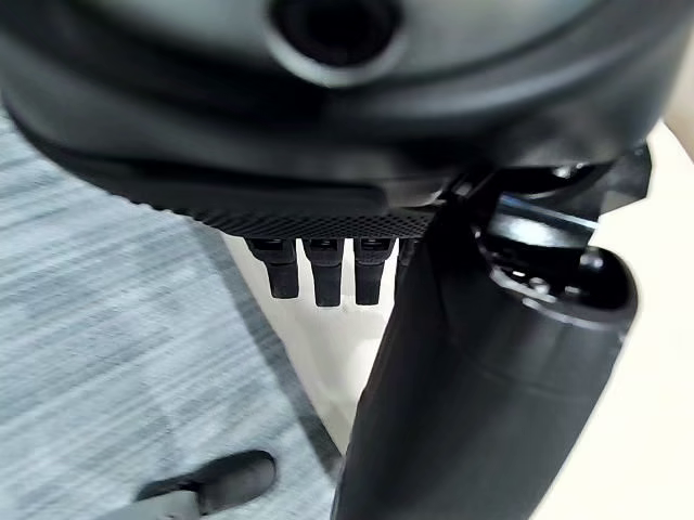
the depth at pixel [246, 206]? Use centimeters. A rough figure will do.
7 centimeters.
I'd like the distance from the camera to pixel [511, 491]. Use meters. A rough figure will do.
0.07 meters.
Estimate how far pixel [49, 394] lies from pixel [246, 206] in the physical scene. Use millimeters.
685 millimeters.
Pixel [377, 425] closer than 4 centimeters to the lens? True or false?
False.
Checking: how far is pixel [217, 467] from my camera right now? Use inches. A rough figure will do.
21 inches.
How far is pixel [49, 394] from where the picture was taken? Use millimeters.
519 millimeters.
